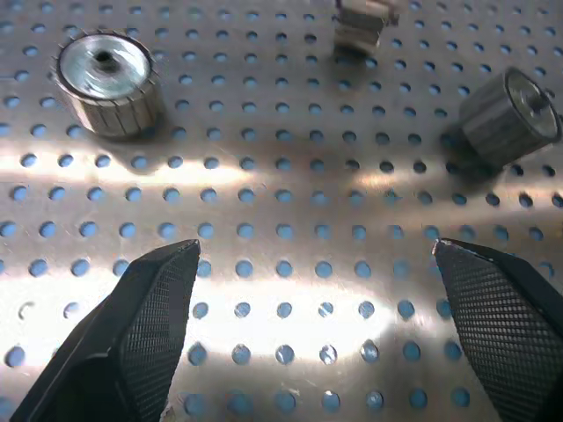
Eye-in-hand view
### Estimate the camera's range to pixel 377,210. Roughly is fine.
17 cm

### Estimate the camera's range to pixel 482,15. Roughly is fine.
24 cm

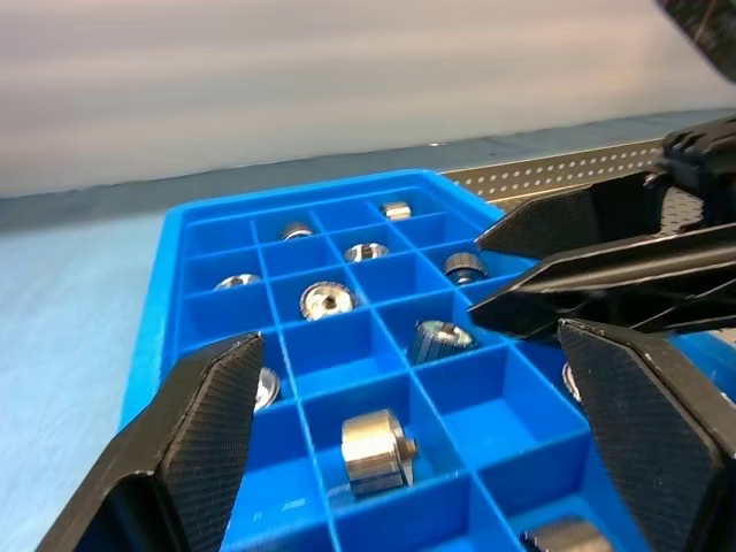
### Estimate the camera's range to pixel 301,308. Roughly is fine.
27 cm

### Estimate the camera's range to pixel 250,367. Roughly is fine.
10 cm

